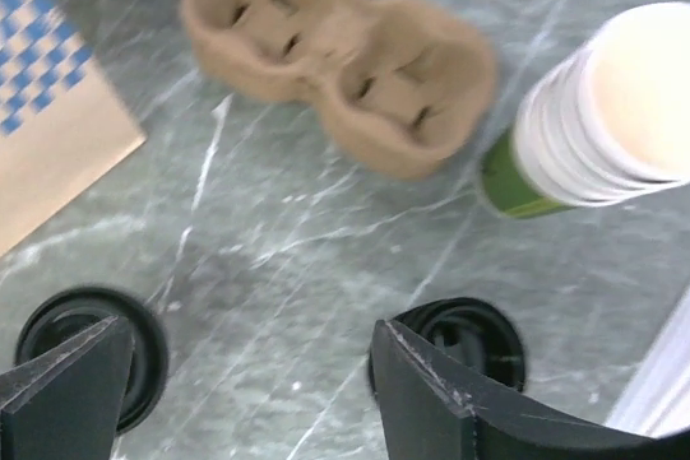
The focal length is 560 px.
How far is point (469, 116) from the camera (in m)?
0.365
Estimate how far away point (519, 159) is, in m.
0.343
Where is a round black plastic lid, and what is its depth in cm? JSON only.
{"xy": [80, 305], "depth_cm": 31.4}
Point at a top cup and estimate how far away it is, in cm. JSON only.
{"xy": [674, 88], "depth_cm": 27.5}
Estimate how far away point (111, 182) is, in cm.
44.3
